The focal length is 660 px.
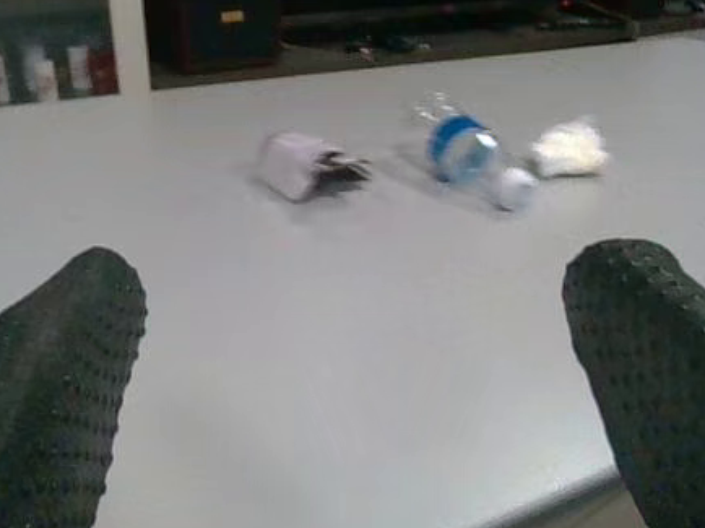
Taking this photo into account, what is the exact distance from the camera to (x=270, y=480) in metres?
0.269

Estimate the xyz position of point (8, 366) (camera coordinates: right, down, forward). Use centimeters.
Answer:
(-3.5, 1.1, 6.6)

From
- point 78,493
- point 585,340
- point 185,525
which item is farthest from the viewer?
point 185,525

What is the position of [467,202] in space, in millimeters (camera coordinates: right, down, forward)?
(88, -48, 514)

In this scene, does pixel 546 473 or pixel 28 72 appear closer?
pixel 546 473

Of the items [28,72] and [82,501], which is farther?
[28,72]

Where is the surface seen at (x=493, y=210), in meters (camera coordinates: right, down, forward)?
(0.105, -0.041, 0.504)

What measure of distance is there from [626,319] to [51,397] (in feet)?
0.233

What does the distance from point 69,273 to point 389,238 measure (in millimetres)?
380

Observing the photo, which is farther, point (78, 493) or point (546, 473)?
point (546, 473)

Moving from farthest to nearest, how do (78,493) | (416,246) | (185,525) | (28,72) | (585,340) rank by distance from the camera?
1. (28,72)
2. (416,246)
3. (185,525)
4. (585,340)
5. (78,493)

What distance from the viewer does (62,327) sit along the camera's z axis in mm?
73

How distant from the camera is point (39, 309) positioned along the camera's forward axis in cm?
7.5

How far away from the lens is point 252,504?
0.847 ft

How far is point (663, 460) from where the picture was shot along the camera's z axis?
81 mm

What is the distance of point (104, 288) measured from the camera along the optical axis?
85mm

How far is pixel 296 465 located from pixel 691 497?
217mm

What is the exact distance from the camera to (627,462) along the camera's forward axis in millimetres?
90

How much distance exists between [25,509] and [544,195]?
508 millimetres

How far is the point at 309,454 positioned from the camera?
28.2cm

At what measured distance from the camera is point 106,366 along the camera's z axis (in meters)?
0.084

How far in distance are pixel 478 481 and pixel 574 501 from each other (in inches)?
1.47
